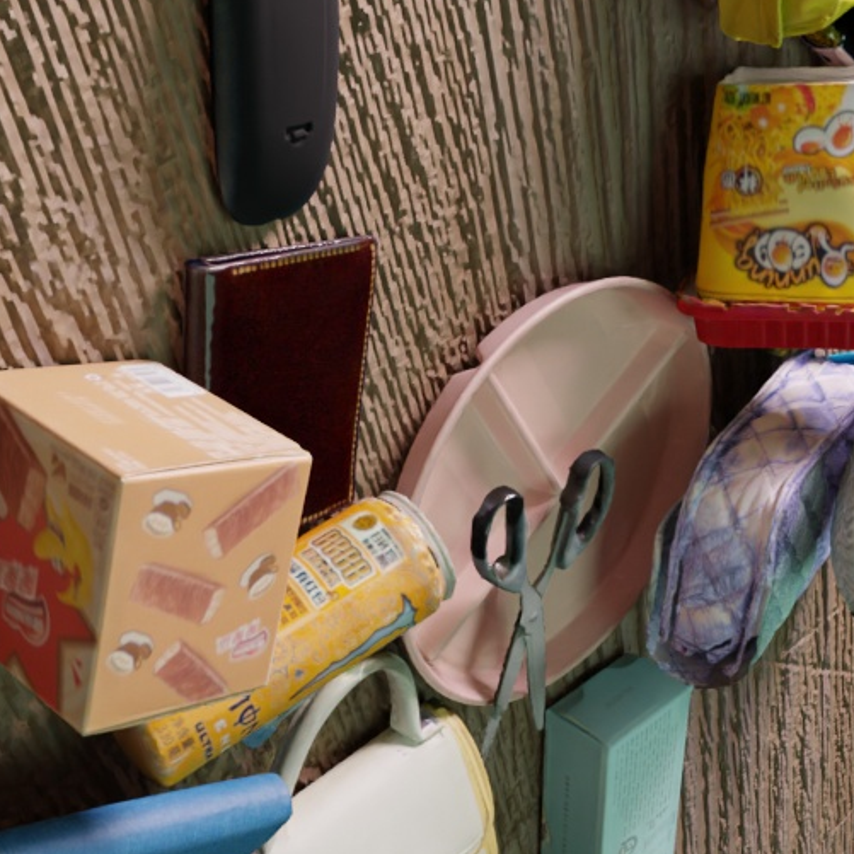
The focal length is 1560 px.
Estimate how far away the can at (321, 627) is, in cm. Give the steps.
Edges: (127, 756), (432, 525)
True size ~ 15.6 cm
Apparent size = sqrt((432 - 127)**2 + (756 - 525)**2) = 383 px
Distance from the camera = focal length * true size / apparent size = 1560 * 15.6 / 383 = 63.5 cm
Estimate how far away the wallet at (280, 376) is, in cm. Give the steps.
Edges: (317, 242), (308, 524)
True size ~ 11.3 cm
Apparent size = sqrt((317 - 308)**2 + (524 - 242)**2) = 282 px
Distance from the camera = focal length * true size / apparent size = 1560 * 11.3 / 282 = 62.5 cm
